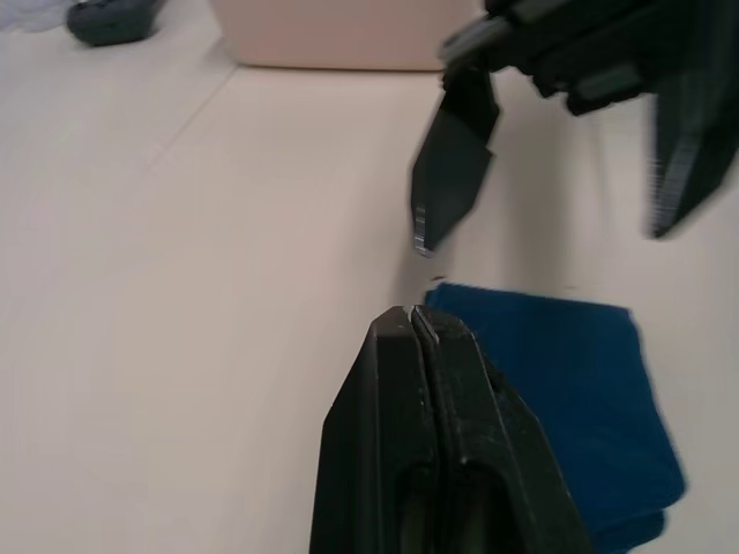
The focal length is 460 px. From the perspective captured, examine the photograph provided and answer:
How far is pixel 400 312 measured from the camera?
0.088 m

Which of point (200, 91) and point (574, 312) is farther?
point (200, 91)

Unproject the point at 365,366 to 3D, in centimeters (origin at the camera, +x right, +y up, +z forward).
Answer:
(0.0, -1.4, 7.3)

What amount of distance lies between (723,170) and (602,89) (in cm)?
6.6

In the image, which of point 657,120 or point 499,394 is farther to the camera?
point 657,120

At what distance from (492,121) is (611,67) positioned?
1.63 inches

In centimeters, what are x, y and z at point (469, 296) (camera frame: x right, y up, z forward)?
(4.7, -0.9, 21.0)

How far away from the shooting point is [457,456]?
5.7 cm

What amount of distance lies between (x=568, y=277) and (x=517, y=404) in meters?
0.165

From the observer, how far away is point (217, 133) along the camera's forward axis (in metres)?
0.348

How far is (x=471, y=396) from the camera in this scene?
0.211 feet

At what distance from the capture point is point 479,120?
163 millimetres

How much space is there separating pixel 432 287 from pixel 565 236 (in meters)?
0.073

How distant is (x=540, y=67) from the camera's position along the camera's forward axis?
5.83 inches

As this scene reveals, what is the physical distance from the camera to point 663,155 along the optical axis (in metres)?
0.097

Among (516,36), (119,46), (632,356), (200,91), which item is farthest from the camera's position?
(119,46)

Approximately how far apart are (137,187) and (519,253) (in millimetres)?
254

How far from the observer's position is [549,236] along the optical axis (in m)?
0.231

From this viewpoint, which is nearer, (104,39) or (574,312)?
(574,312)

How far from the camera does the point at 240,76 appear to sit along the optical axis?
0.405m

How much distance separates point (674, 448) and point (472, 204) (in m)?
0.110

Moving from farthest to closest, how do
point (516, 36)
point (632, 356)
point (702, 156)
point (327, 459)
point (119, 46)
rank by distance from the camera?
point (119, 46) > point (632, 356) > point (516, 36) > point (702, 156) > point (327, 459)

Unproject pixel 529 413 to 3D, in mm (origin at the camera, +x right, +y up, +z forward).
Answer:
(23, -20, 66)
